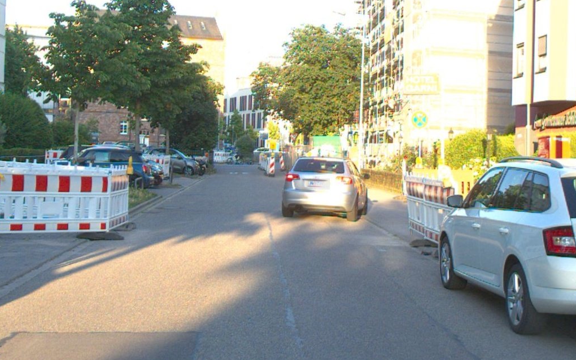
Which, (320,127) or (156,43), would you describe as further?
(320,127)

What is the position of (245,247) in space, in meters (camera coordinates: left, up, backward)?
(0.63, -0.98, -13.76)

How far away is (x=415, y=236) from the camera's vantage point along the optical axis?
1691 cm

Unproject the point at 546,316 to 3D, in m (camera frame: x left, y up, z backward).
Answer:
(-2.34, -1.17, -8.38)

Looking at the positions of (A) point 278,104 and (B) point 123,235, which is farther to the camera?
(A) point 278,104

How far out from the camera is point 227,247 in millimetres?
13719

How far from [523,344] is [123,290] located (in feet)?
13.6

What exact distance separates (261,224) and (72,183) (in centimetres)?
481

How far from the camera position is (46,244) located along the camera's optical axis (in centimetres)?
1386

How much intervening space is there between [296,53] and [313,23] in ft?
8.08

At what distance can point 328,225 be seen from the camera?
1909 cm

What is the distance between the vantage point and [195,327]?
25.2 ft

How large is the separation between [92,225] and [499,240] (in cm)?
828

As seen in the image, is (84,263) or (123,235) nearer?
(84,263)

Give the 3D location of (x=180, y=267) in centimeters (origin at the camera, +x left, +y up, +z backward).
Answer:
(134, -103, -1138)

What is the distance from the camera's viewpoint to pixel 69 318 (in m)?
8.03

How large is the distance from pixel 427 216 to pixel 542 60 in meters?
23.2

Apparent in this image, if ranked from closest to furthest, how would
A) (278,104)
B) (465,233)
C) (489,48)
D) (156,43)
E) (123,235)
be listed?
(465,233), (123,235), (156,43), (489,48), (278,104)

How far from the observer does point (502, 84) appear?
5380 cm

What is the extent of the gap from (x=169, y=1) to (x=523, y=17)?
590 inches

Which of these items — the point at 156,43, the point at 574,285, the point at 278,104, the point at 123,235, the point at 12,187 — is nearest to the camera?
the point at 574,285

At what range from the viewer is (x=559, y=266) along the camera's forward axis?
24.4 ft

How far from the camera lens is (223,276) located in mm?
10519
